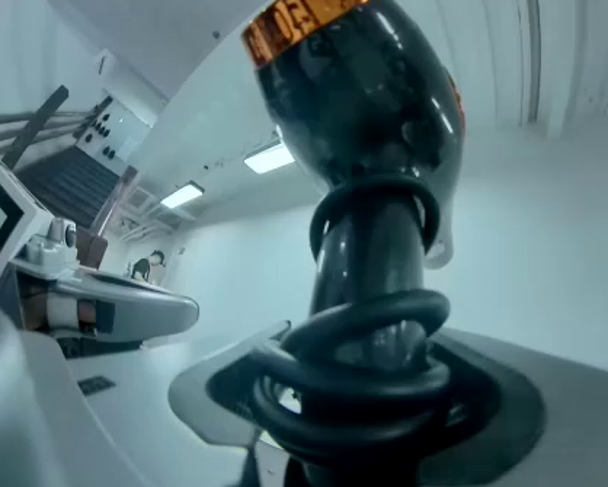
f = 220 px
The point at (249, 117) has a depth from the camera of 1.71 meters.
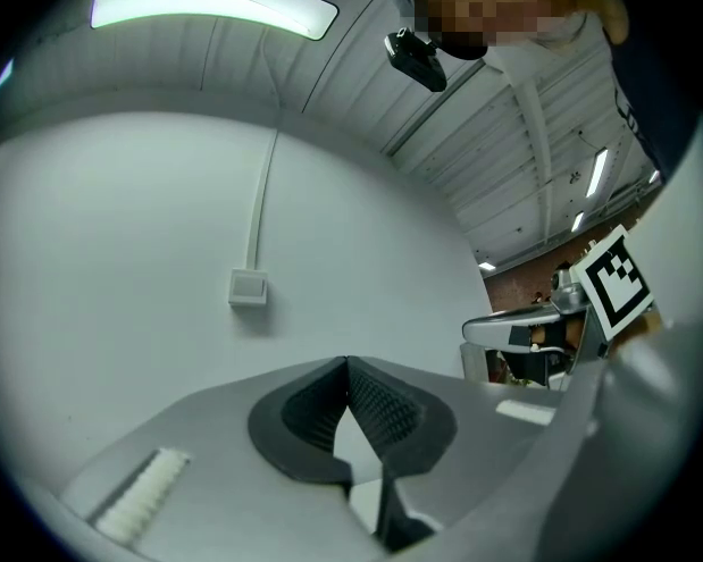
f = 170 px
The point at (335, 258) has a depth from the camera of 0.56 meters.
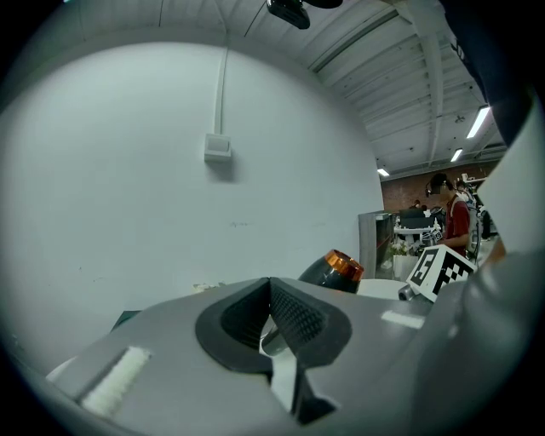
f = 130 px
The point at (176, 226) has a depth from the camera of 0.32 meters.
